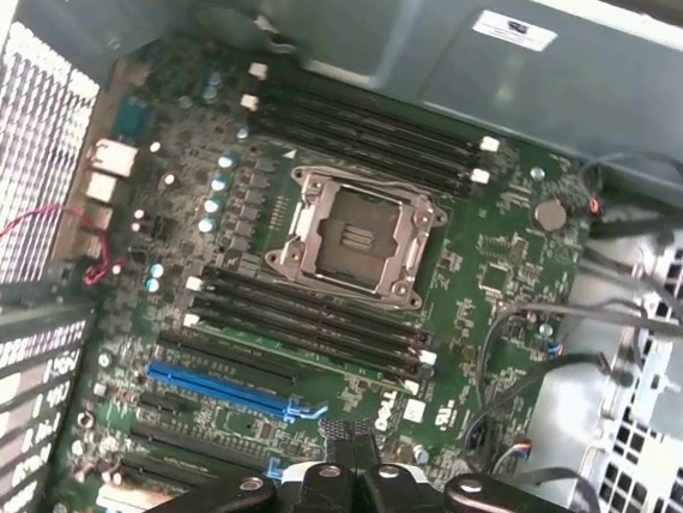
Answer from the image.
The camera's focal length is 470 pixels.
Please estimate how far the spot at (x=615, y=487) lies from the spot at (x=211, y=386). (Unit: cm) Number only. 26.7
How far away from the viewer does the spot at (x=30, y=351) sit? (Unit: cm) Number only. 22.6
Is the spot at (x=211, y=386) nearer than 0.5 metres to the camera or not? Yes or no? Yes
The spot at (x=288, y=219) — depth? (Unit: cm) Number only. 30.0
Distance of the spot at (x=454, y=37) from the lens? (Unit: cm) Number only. 21.6
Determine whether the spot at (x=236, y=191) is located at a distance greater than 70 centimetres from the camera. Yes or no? No
